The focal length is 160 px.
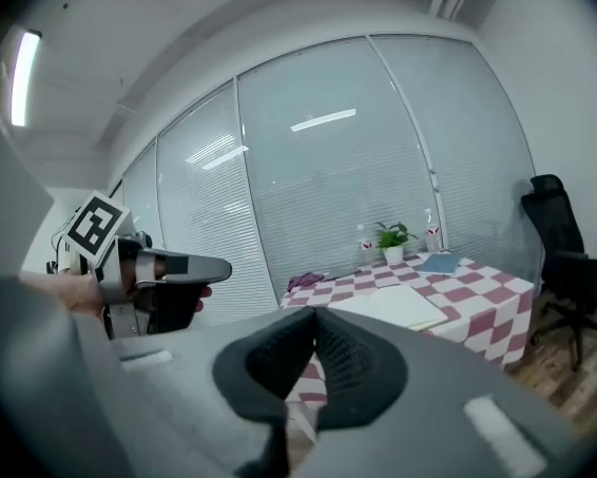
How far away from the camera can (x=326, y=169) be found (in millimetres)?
850

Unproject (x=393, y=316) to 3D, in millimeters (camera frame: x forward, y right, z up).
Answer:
(344, 238, -201)

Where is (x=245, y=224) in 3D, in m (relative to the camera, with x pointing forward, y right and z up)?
(1.033, -0.352, 0.095)

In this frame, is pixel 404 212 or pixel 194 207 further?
pixel 194 207

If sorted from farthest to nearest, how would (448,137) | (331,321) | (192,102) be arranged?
1. (192,102)
2. (448,137)
3. (331,321)

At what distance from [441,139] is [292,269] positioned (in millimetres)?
1222

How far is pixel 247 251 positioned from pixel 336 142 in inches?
34.82

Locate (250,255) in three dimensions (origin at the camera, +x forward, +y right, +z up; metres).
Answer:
(1.050, -0.320, -0.113)

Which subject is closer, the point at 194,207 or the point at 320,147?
the point at 320,147

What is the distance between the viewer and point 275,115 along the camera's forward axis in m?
0.89

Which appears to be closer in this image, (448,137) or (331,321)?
(331,321)

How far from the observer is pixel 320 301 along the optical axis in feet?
1.92

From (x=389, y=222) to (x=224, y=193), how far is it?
1.09 meters

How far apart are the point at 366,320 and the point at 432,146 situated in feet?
3.58

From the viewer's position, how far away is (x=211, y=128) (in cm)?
104.4

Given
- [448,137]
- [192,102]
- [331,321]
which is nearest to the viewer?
[331,321]

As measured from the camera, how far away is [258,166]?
0.97 m

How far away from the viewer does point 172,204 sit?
124.3 centimetres

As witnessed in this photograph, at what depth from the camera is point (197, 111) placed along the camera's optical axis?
108.6cm

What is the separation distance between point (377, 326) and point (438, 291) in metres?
0.49

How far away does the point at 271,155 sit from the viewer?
0.93 metres

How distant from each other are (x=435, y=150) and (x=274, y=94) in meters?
1.11

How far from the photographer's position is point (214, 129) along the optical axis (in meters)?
1.04
